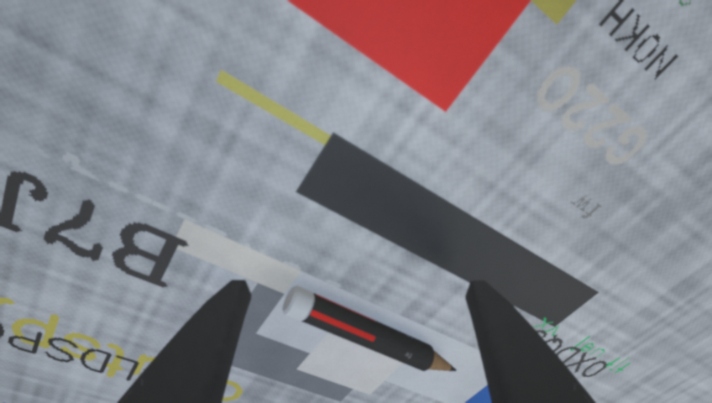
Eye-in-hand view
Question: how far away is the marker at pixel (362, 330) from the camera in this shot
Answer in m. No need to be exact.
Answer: 0.14 metres from the camera.

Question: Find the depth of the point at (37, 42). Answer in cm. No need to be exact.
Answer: About 9 centimetres.

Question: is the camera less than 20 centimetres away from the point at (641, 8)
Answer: Yep.

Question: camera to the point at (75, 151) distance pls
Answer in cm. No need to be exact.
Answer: 11 centimetres or so.

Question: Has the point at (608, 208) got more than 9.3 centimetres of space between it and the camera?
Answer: Yep.

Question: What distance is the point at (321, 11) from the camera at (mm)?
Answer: It's 92 millimetres away.

